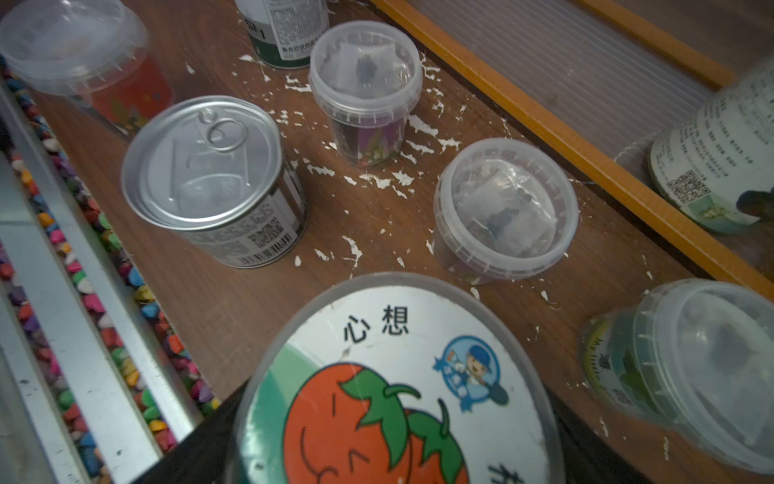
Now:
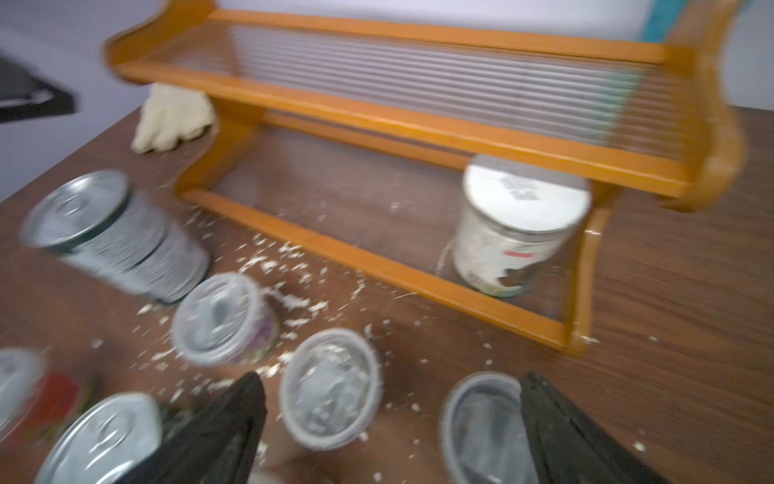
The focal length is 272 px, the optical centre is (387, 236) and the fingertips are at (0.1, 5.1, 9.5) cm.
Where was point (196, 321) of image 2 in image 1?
[338, 63]
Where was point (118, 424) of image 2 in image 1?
[230, 130]
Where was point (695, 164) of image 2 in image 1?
out of view
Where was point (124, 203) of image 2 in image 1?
out of view
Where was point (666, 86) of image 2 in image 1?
out of view
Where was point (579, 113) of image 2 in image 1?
out of view
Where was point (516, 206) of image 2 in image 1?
out of view
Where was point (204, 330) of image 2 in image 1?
[346, 78]
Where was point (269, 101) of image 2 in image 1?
out of view
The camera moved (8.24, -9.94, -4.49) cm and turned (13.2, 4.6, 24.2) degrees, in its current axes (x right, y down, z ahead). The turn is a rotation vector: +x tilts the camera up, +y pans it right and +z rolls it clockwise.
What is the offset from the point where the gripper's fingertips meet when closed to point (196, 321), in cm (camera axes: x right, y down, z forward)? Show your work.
Same point in image 1: (338, 63)
Lens distortion: small, but non-square pixels can throw off triangulation
Depth by eye ≈ 21.8 cm
Right of the camera ≈ -15.4 cm
Down from the camera ≈ 6.4 cm
Offset = (right, down, depth) - fingertips = (-15.4, 6.4, 21.8) - (0.1, 5.1, 9.5) = (-15.5, 1.3, 12.3) cm
Would closing now pinch that exact spot? no
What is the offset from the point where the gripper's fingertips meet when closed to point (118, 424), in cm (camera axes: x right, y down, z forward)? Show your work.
Same point in image 1: (230, 130)
Lens distortion: small, but non-square pixels can throw off triangulation
Depth by eye ≈ 18.7 cm
Right of the camera ≈ -18.6 cm
Down from the camera ≈ 12.1 cm
Offset = (right, down, depth) - fingertips = (-18.6, 12.1, 18.7) - (0.1, 5.1, 9.5) = (-18.7, 7.0, 9.2) cm
Would closing now pinch that exact spot? no
